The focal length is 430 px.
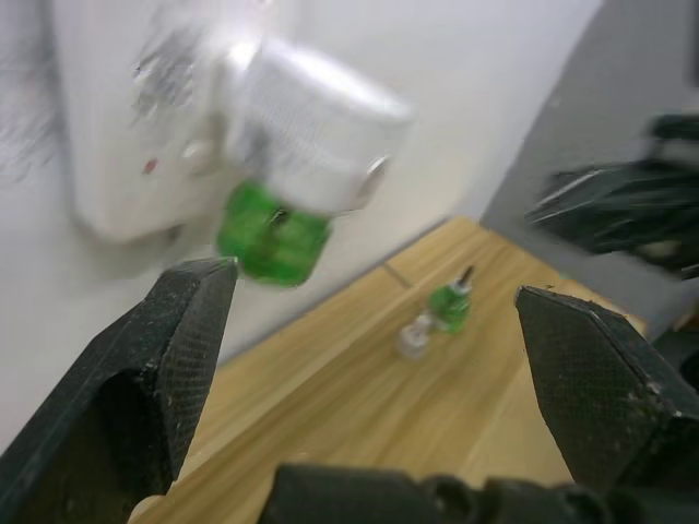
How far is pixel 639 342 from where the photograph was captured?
2.87 inches

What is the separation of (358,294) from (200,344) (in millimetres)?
373

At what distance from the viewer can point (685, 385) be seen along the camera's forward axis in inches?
2.54

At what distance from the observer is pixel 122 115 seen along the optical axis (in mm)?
142

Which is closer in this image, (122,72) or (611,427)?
(611,427)

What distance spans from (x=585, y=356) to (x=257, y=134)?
4.35 inches

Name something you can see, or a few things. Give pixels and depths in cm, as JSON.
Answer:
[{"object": "small white cap", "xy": [414, 338], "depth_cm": 41.0}, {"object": "bare-wick green liquid bottle", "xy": [450, 305], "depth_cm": 45.6}]

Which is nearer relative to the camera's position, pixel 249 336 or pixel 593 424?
pixel 593 424

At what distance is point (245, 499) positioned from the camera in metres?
0.28

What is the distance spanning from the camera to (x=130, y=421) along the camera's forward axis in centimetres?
6.3

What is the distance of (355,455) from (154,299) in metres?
0.28

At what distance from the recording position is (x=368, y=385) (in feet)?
1.18

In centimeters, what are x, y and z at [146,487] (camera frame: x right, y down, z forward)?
(-3.2, 3.7, 6.9)

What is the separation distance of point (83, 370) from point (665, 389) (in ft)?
0.28

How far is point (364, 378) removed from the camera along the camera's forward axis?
0.36 metres

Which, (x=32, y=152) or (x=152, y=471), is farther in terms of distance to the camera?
(x=32, y=152)

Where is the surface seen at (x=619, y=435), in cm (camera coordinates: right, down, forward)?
(4.4, 2.8, 6.8)

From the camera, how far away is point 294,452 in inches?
11.98
